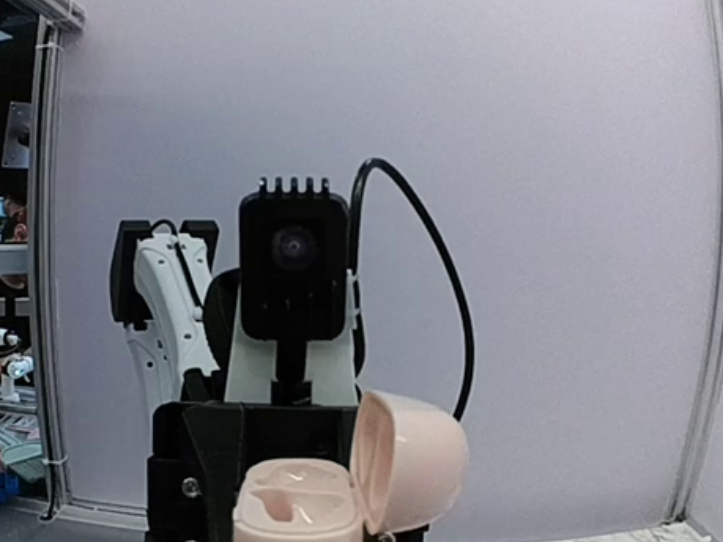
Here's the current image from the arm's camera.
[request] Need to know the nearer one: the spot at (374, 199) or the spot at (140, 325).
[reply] Looks like the spot at (140, 325).
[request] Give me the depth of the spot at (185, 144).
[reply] About 67.4 cm from the camera.
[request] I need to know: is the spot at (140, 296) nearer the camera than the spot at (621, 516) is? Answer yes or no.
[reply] Yes
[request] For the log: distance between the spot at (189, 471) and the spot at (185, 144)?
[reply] 58.9 cm
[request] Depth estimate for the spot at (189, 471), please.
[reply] I'd say 16.2 cm.
